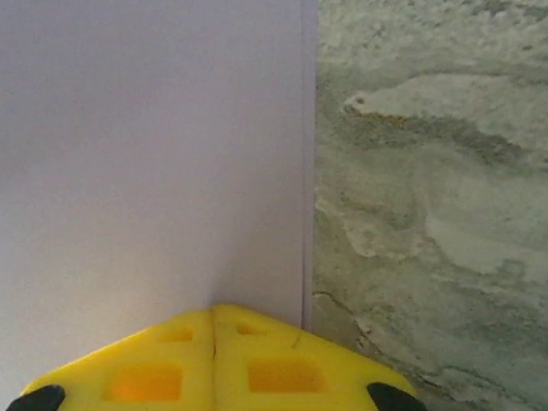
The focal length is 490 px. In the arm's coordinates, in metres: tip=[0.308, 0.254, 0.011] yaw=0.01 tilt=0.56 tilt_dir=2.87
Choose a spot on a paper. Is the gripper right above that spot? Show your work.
Paper: at (84, 72)
Where the gripper would land: (216, 331)
Offset right in the image ≈ -0.025 m
Offset up in the image ≈ 0.048 m
Image right, in the arm's axes = (cos(yaw), sin(yaw)) = (cos(0.01), sin(0.01)) = (1.000, 0.010)
Image up, in the arm's axes = (-sin(yaw), cos(yaw)) = (-0.010, 1.000)
Move = offset right · image right + offset up · image up = -0.025 · (1.000, 0.010) + 0.048 · (-0.010, 1.000) = (-0.025, 0.048) m
Goal = tip + move = (0.308, 0.254) + (-0.025, 0.048) = (0.283, 0.302) m
Distance to move = √((-0.025)² + 0.048²) = 0.054 m
Lined up (within 0.02 m)? 0.054 ≥ 0.02, so no
